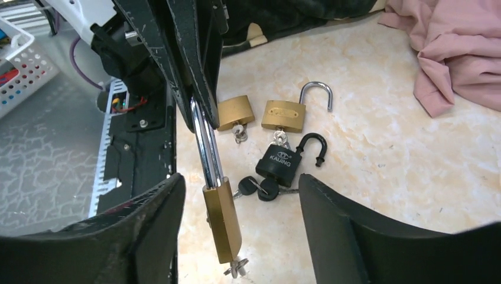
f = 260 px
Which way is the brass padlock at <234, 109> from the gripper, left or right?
left
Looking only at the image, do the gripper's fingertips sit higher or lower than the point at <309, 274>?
higher
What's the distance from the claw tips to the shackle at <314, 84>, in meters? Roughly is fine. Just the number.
0.35
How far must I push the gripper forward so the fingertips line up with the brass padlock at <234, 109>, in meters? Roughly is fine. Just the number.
0.25
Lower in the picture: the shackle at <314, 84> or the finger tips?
the finger tips
